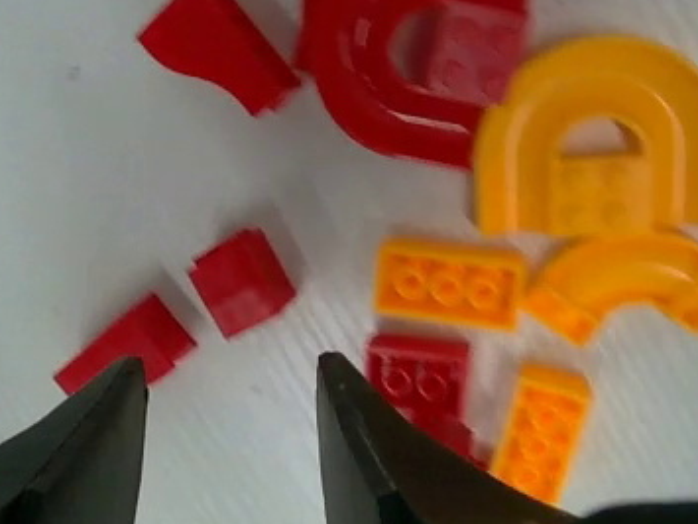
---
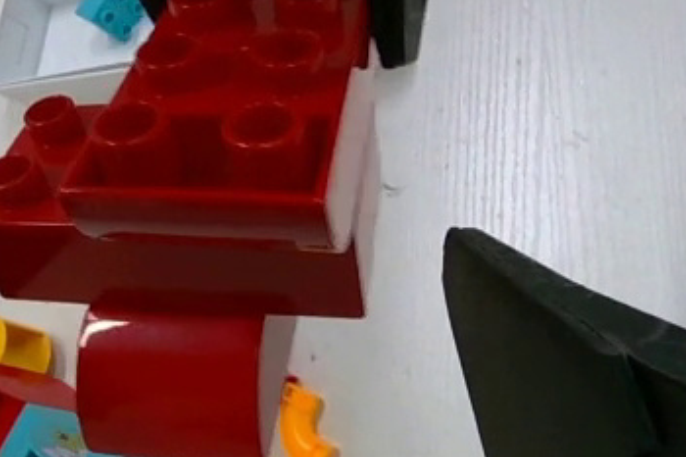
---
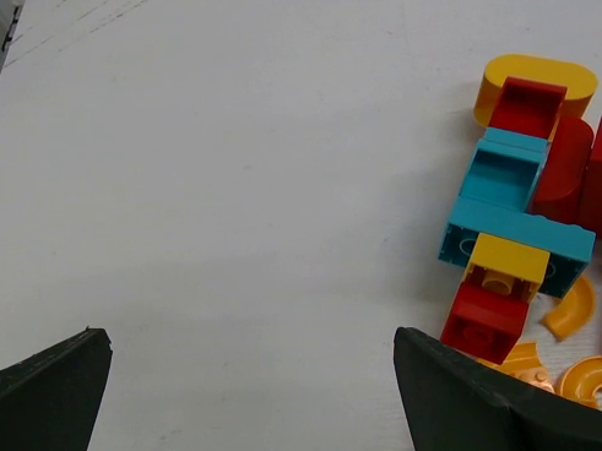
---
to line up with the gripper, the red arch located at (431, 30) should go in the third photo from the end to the left.
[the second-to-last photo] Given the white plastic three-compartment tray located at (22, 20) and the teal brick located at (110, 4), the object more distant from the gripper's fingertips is the white plastic three-compartment tray.
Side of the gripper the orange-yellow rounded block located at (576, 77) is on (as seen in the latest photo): right
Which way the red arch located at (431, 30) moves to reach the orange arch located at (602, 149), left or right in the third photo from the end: right.
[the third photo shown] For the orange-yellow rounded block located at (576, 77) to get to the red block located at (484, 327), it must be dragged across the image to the left.
